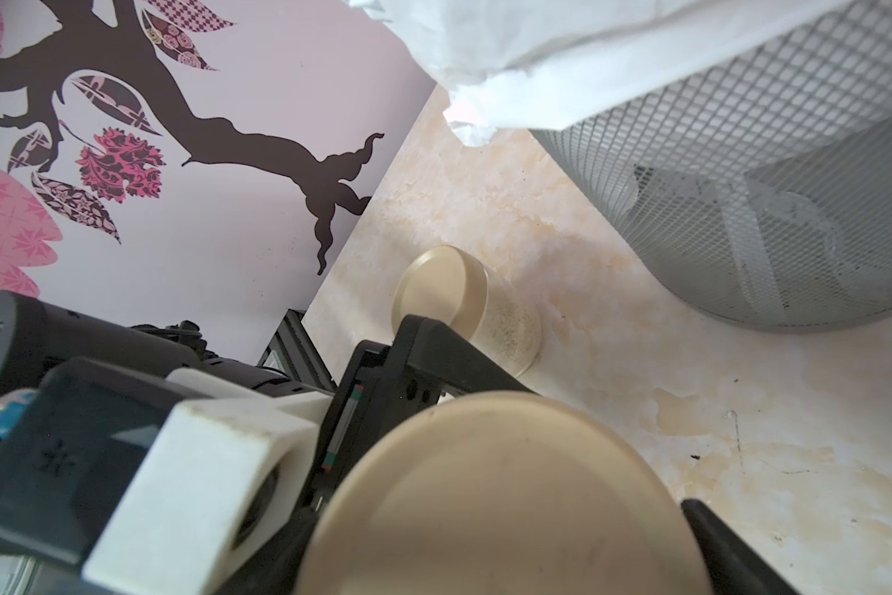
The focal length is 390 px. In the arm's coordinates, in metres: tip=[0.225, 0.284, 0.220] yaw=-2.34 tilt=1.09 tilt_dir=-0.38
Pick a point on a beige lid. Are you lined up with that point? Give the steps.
Beige lid: at (503, 545)
Spot straight below the gripper: (505, 528)
Error right in the image: about 0.007 m
Error up in the image: about -0.003 m
Image right, in the arm's axes = (cos(yaw), sin(yaw)) = (cos(-2.34), sin(-2.34)) = (-0.696, -0.718)
Image up, in the arm's axes = (-sin(yaw), cos(yaw)) = (0.718, -0.696)
Move = error right * image right + error up * image up = 0.007 * (-0.696, -0.718) + (-0.003) * (0.718, -0.696) = (-0.007, -0.003) m
Goal = tip + move = (0.225, 0.284) + (-0.007, -0.003) = (0.218, 0.281) m
Length of the move = sqrt((-0.007)^2 + (-0.003)^2) = 0.008 m
Lined up (within 0.02 m)? 0.008 < 0.02, so yes
